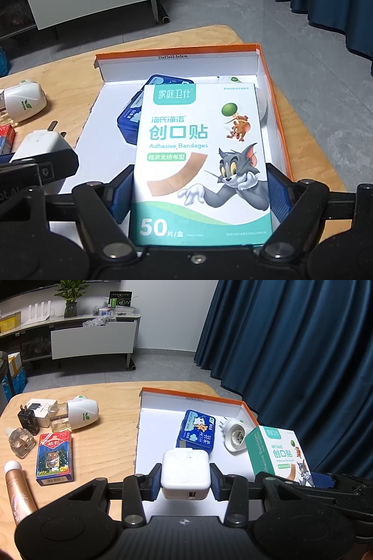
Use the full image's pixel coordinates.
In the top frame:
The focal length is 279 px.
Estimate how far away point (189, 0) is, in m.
1.647
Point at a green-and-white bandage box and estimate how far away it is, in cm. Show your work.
Position in the image: (202, 158)
Edge pixels: (134, 165), (264, 163)
Apparent span = √((264 − 134)² + (165 − 163)²) = 130 px
Real span ≈ 6.1 cm
Depth = focal length × real span ÷ apparent span = 279 × 6.1 ÷ 130 = 13.1 cm
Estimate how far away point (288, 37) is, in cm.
123.0
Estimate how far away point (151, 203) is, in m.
0.116
